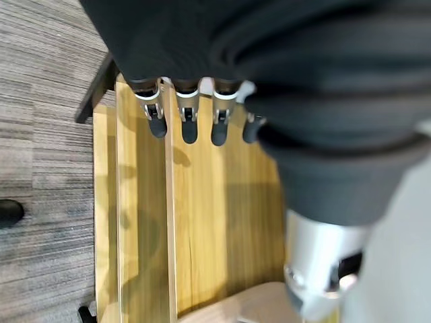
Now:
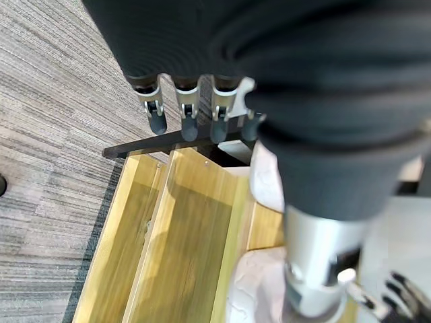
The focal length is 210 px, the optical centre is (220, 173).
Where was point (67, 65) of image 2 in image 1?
[8, 42]
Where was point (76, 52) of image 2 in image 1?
[12, 27]
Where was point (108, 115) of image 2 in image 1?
[67, 80]
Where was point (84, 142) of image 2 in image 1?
[52, 113]
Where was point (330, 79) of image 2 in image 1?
on the gripper
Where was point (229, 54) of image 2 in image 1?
on the gripper
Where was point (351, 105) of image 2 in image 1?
on the gripper
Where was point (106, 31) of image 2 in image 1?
on the gripper
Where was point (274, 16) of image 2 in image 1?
on the gripper
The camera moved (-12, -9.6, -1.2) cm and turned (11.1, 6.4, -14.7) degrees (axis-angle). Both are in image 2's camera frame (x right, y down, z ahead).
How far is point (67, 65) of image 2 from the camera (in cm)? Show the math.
Same point in image 1: (8, 42)
Lens distortion: too large to triangulate
Depth ≈ 58.7 cm
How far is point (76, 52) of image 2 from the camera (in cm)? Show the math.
Same point in image 1: (12, 27)
Lens distortion: too large to triangulate
Depth ≈ 60.1 cm
